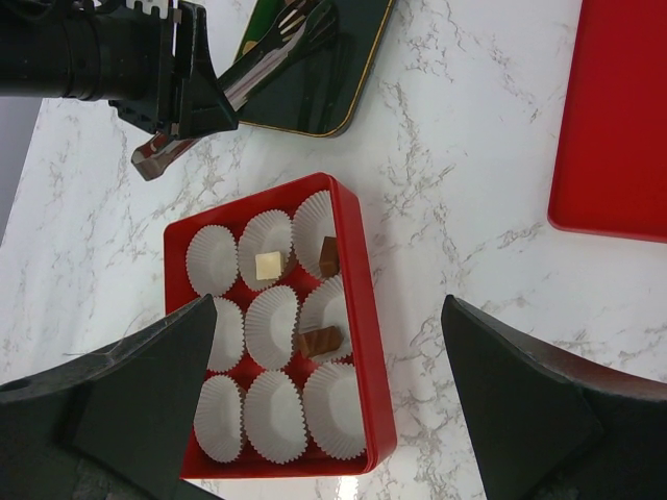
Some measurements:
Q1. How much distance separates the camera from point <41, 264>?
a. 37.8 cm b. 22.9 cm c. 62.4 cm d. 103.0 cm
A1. c

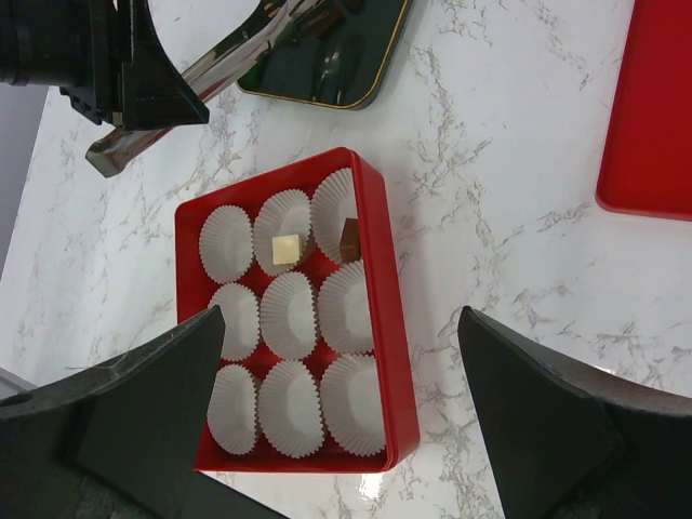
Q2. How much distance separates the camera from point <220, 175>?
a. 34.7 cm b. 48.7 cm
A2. b

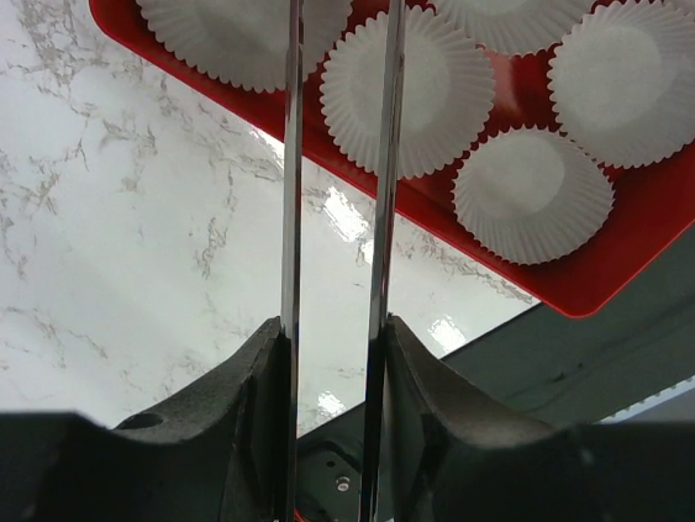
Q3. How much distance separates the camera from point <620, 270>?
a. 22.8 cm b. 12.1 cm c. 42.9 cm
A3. a

